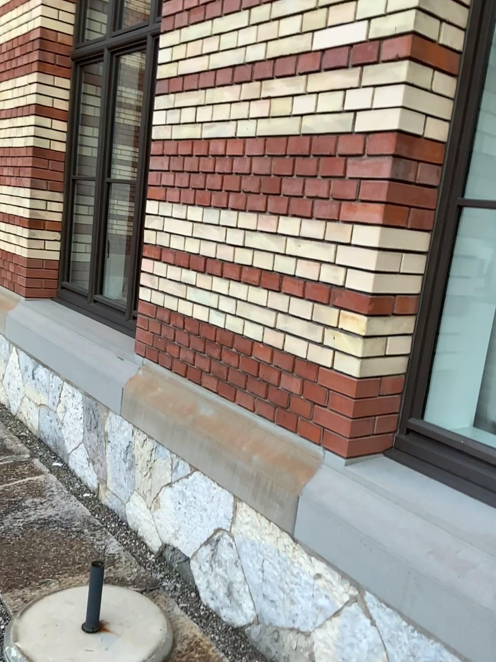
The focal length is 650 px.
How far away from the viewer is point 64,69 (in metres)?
4.54

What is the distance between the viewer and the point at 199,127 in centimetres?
283

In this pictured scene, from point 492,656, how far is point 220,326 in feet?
5.16

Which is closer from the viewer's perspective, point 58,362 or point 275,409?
point 275,409

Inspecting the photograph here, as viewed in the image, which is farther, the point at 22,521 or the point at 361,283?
the point at 22,521

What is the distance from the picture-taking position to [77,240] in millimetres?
4828

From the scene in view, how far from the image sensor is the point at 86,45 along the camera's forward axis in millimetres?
4409

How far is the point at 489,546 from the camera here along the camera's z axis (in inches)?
68.7

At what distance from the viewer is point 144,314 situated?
3.27m

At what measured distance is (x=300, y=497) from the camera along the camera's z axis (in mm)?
2221

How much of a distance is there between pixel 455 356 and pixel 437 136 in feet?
2.90

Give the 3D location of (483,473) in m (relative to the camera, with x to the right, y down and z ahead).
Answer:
(0.74, 0.45, 2.03)

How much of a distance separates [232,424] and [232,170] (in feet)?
3.37

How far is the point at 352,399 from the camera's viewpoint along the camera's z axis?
215 cm

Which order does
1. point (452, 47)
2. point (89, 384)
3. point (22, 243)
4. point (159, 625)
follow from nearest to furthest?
1. point (452, 47)
2. point (159, 625)
3. point (89, 384)
4. point (22, 243)

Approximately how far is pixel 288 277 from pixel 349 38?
32.4 inches

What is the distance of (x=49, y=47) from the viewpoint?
455 cm

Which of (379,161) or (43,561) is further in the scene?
(43,561)

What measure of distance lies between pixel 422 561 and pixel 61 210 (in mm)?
3826

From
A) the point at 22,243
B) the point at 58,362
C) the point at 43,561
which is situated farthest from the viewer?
the point at 22,243

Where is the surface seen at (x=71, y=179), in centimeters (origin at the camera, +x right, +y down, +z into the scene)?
(-129, -111, 473)

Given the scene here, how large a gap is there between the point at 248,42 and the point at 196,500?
1883 mm

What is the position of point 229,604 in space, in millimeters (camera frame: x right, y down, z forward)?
(-72, 1087, 2563)
